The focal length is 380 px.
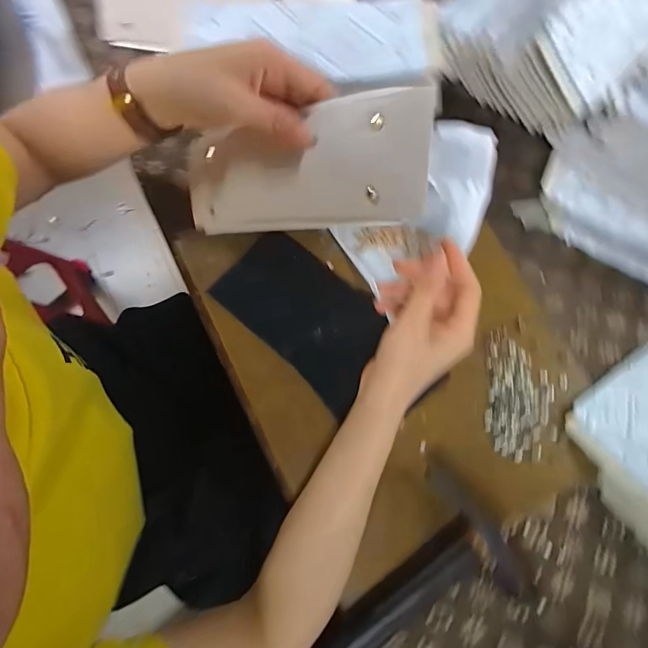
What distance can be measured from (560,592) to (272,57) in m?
0.512

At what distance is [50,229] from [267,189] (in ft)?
4.057

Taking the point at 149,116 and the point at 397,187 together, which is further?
the point at 149,116

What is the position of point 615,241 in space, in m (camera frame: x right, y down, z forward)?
(0.286, -0.081, 0.372)

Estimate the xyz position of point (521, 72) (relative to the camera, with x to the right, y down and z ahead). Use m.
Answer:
(0.212, -0.270, 0.407)

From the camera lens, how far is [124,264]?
1208 mm

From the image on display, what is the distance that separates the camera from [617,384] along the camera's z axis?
1.256 ft

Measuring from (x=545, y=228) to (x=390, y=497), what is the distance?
33.5cm

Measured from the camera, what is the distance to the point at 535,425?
371 millimetres

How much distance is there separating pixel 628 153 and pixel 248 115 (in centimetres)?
39.1

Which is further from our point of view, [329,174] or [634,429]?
[634,429]

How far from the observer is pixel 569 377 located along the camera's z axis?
38.4cm

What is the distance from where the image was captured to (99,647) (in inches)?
9.47

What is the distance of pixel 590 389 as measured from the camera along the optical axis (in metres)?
0.380

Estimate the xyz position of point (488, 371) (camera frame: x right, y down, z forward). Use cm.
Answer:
(16.8, 4.8, 38.7)

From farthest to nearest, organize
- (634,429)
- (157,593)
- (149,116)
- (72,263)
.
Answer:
(72,263)
(157,593)
(634,429)
(149,116)

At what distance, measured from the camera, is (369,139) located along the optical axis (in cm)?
26.1

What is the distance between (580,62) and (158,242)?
116.2cm

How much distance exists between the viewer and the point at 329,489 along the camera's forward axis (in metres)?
0.327

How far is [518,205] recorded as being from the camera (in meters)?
0.427

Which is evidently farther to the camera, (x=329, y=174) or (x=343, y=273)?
(x=343, y=273)

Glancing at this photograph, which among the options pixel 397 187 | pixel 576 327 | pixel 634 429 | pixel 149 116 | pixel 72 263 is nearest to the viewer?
pixel 397 187

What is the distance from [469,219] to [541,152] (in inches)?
5.92
